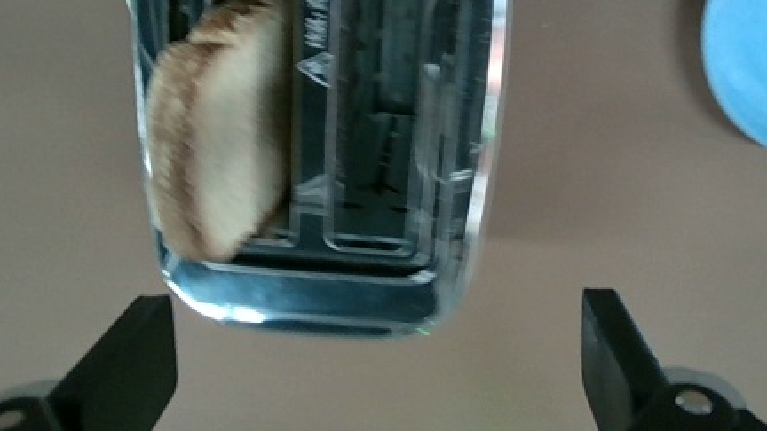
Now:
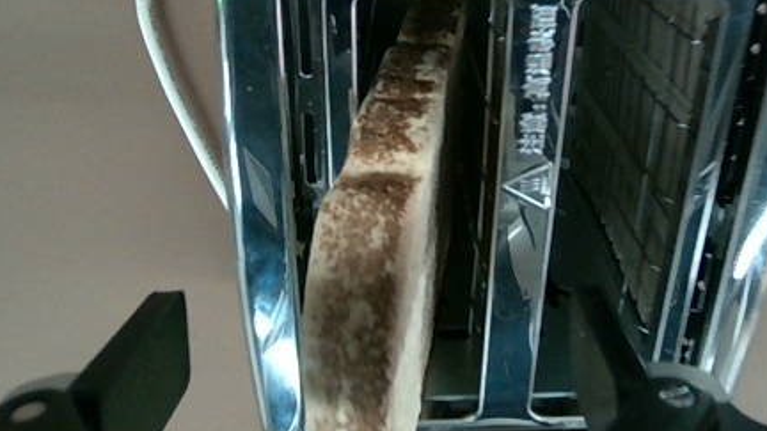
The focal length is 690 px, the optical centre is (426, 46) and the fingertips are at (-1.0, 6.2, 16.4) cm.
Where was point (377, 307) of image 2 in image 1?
[185, 103]
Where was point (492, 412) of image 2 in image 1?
[306, 242]
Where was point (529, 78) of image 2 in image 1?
out of view
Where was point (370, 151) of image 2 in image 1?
[208, 30]
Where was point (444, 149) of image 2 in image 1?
[280, 54]
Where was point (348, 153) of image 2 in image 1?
[193, 29]
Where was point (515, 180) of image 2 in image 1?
[302, 62]
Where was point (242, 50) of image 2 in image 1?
out of view
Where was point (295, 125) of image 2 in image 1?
[173, 18]
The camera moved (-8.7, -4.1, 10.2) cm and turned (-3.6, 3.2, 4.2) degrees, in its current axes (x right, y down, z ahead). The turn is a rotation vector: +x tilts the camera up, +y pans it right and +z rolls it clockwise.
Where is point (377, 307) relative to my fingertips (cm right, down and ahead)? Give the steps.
In image 1: (185, 103)
Lens distortion: small
With the camera's turn undone = (185, 103) rotated by (3.6, -3.2, -4.2) degrees = (145, 79)
Disparity in x = 145 - 377 = -232 px
Pixels from centre = 145 - 426 = -281 px
Depth = (focal length * move right - pixels from centre * move ahead) / disparity = (690 * (-8.7) - (-281) * 10.2) / (-232) = (-6003 - (-2866.2)) / (-232) = -3136.8 / (-232) = 13.5 cm
Right of the camera = (x - centre x) * depth / focal length = (377 - 426) * 13.5 / 690 = -1.0 cm
Down from the camera = (y - centre y) * depth / focal length = (307 - 46) * 13.5 / 690 = 5.1 cm
Offset = (right, down, depth) - fingertips = (-1.0, 5.1, 13.5) - (-1.0, 6.2, 16.4) = (0.0, -1.1, -2.9) cm
Between the fingers? maybe
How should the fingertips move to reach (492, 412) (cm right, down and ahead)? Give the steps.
In image 1: (306, 242)
Lens distortion: small
With the camera's turn undone = (306, 242) rotated by (3.6, -3.2, -4.2) degrees = (281, 207)
Disparity in x = 281 - 492 = -211 px
Pixels from centre = 281 - 426 = -145 px
Depth = (focal length * move right - pixels from centre * move ahead) / disparity = (690 * (-8.7) - (-145) * 10.2) / (-211) = (-6003 - (-1479)) / (-211) = -4524 / (-211) = 21.4 cm
Right of the camera ~ 2.1 cm
Down from the camera ~ 11.5 cm
Offset = (right, down, depth) - fingertips = (2.1, 11.5, 21.4) - (-1.0, 6.2, 16.4) = (3.1, 5.3, 5.0) cm
Between the fingers? no
